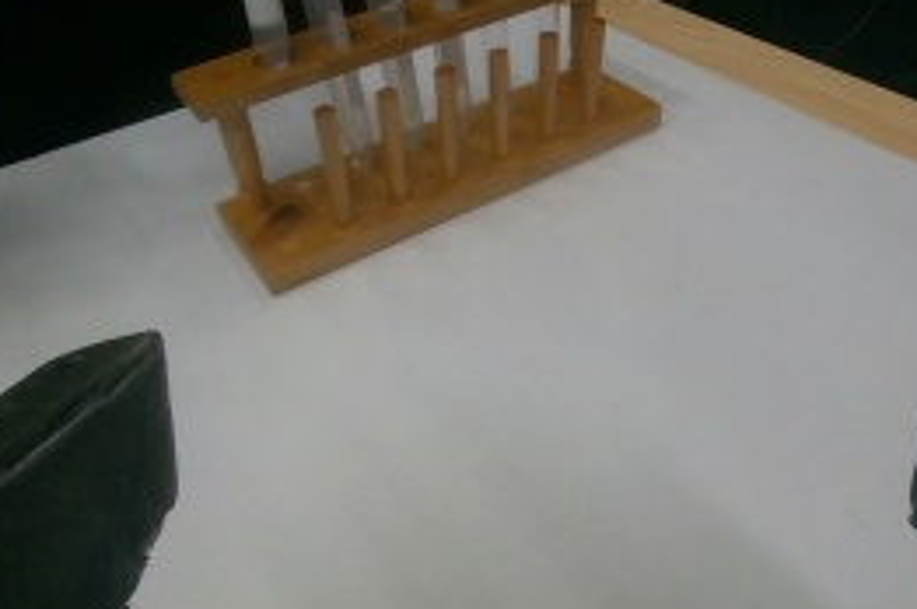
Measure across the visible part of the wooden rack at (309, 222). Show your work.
True span ≈ 19.8 cm
Edges: (241, 178), (599, 59)
Span in the image = sqrt((599 - 241)^2 + (178 - 59)^2) = 377 px
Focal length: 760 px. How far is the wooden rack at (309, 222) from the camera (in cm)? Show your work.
Distance = focal length * true span / span in the image = 760 * 19.8 / 377 = 39.9 cm
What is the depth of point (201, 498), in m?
0.273
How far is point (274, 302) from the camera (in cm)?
34.8
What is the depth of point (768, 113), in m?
0.440
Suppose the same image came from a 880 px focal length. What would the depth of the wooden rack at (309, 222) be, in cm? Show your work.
Distance = focal length * true span / span in the image = 880 * 19.8 / 377 = 46.2 cm
